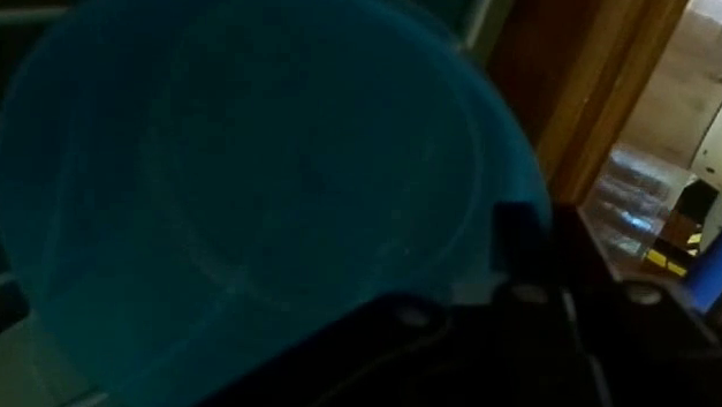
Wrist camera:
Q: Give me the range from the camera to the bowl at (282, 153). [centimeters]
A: 20 cm
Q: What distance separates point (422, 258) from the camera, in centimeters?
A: 20 cm
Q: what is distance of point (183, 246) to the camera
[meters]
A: 0.22 m
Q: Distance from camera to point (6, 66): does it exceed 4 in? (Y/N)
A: Y
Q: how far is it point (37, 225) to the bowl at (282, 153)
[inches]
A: 2 in
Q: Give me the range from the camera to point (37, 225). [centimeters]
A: 20 cm
